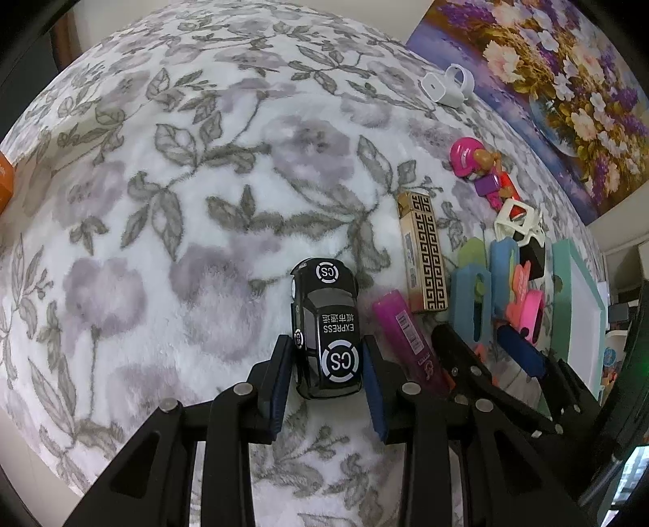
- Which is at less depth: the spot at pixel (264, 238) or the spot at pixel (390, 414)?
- the spot at pixel (390, 414)
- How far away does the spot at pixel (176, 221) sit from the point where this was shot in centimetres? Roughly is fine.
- 12 centimetres
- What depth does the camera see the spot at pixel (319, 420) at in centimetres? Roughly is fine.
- 12 centimetres
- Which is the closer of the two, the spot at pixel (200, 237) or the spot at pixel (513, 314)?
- the spot at pixel (200, 237)
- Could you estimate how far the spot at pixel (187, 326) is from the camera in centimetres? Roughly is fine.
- 11 centimetres
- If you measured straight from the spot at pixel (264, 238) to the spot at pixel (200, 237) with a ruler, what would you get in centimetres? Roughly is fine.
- 4 centimetres
